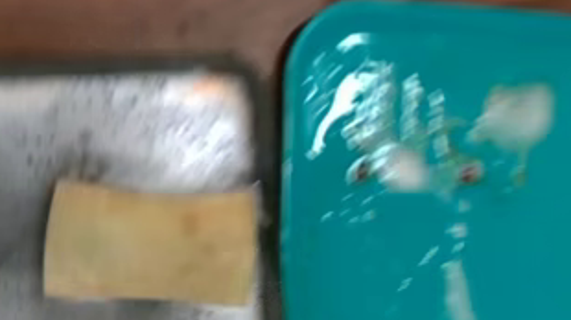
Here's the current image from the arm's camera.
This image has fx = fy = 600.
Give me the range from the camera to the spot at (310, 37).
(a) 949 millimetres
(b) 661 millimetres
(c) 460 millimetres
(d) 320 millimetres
(d)
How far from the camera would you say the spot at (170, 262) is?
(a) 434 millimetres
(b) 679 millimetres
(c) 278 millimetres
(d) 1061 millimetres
(c)
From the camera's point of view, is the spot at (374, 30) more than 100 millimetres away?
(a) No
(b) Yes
(b)
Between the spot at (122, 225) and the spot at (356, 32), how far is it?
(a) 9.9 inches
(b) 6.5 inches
(b)
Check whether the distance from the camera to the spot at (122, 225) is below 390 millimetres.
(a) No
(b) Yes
(b)
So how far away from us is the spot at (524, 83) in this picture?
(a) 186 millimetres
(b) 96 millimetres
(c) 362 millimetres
(c)
